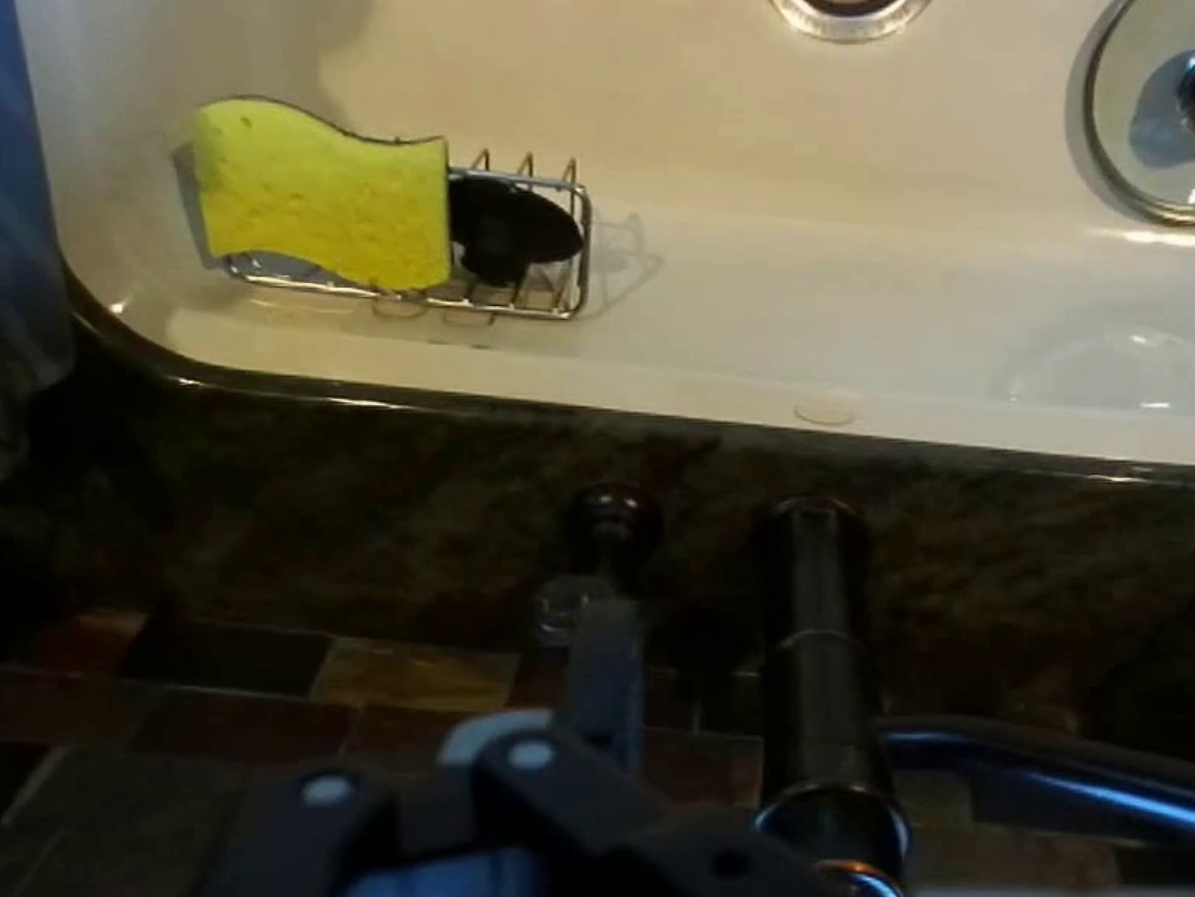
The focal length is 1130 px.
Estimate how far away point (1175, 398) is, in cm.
70.7
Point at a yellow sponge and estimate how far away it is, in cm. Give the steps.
Location: (323, 195)
Edge pixels: (195, 168), (447, 218)
Apparent span = √((447 - 195)² + (218 - 168)²) = 257 px
Actual span ≈ 11.7 cm
Distance = focal length × actual span / apparent span = 1130 × 11.7 / 257 = 51.4 cm
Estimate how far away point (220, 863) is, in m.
0.098
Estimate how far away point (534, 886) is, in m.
0.114
